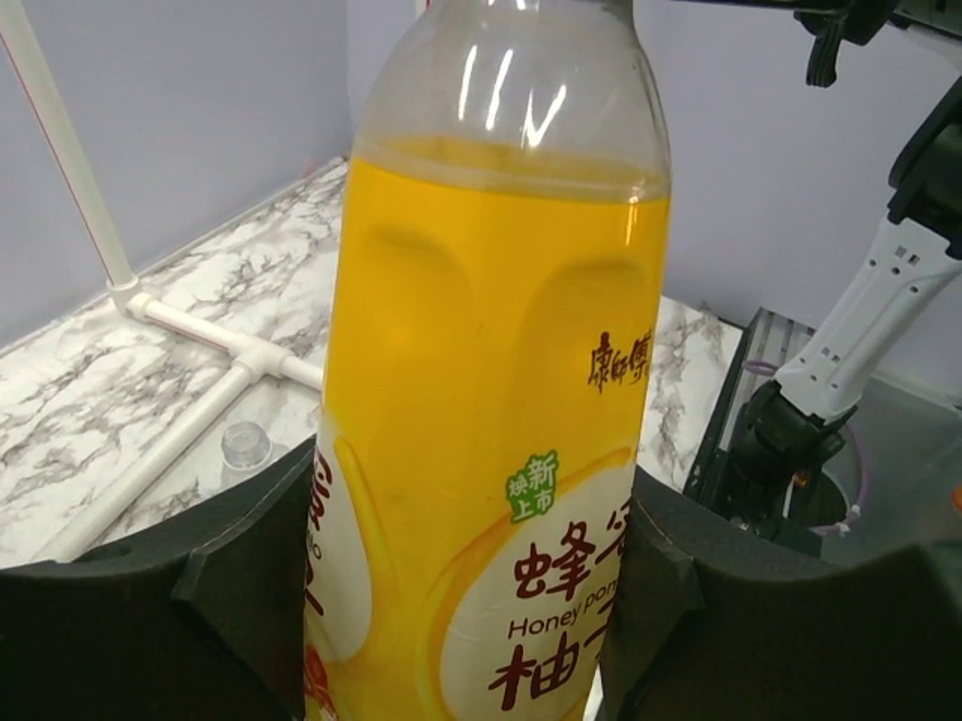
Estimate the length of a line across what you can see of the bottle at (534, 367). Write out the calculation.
Actual span ≈ 4.9 cm
Edges: (331, 343), (646, 381)
Span in the image = √((646 − 331)² + (381 − 343)²) = 317 px
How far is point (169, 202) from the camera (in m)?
0.760
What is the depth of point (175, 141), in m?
0.731
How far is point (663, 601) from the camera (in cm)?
7.6
